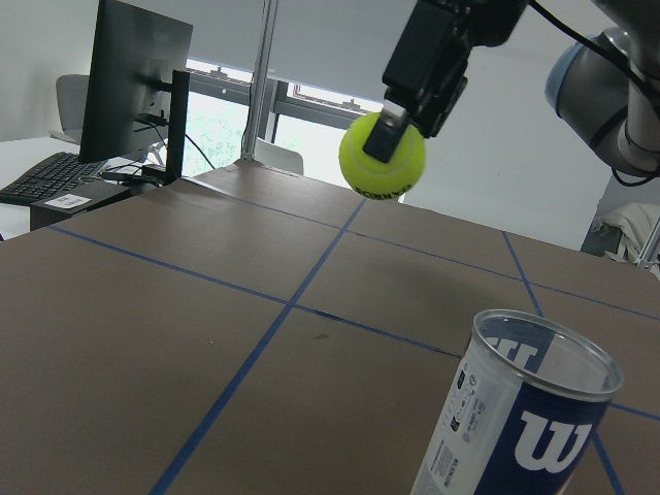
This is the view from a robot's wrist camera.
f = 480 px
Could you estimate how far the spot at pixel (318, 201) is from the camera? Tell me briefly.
Relative to the camera, the spot at pixel (318, 201) sits at a depth of 120.3 cm.
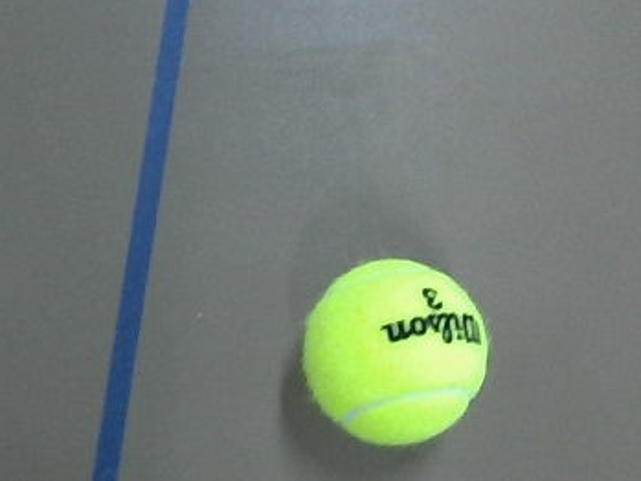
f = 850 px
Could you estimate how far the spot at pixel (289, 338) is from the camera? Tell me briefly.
Relative to the camera, the spot at pixel (289, 338) sits at a depth of 35.8 cm.
